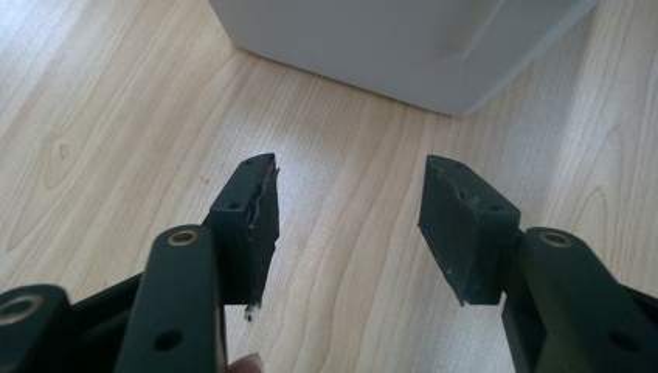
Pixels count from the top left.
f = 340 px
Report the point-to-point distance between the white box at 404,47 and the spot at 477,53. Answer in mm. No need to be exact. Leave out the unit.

30

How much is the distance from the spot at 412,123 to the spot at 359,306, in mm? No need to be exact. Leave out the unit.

108

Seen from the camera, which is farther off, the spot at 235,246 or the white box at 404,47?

white box at 404,47

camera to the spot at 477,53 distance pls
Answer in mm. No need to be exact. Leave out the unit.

132

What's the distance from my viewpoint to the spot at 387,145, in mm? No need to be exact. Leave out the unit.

197

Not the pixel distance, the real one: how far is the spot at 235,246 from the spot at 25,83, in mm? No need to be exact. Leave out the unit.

229

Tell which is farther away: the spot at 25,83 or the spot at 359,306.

spot at 25,83

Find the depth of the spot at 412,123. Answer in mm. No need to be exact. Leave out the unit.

198

